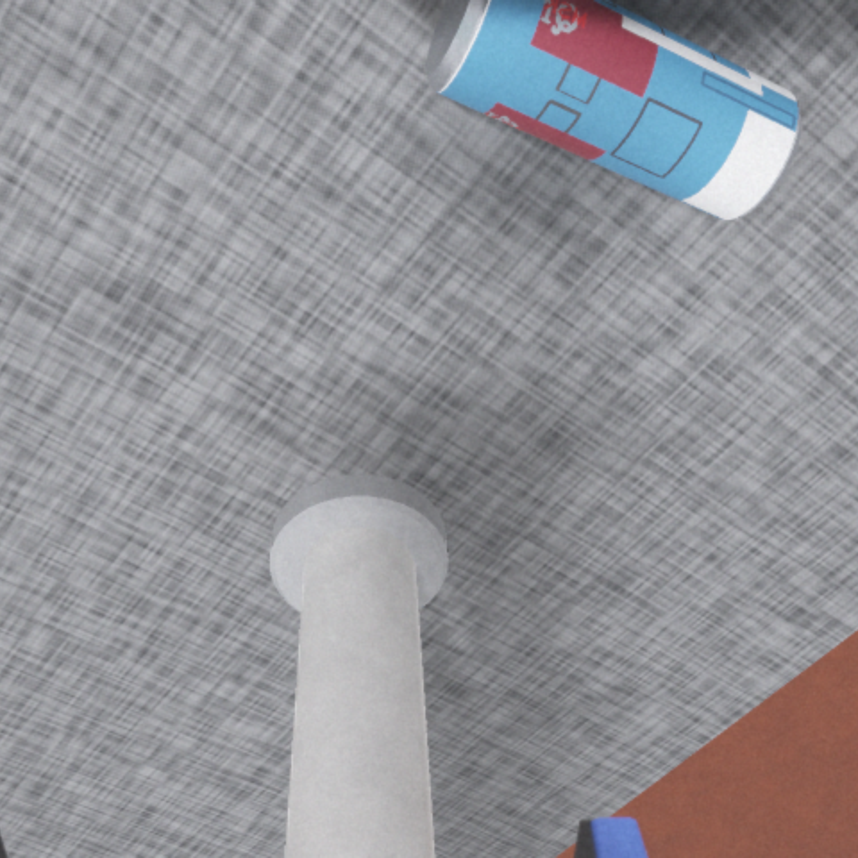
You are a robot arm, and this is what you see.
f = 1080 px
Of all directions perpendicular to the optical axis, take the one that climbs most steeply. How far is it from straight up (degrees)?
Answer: 54
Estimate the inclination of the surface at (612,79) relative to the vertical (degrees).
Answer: 72
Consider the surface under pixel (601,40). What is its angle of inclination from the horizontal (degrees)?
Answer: 41
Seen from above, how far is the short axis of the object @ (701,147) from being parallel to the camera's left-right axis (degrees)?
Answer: 61
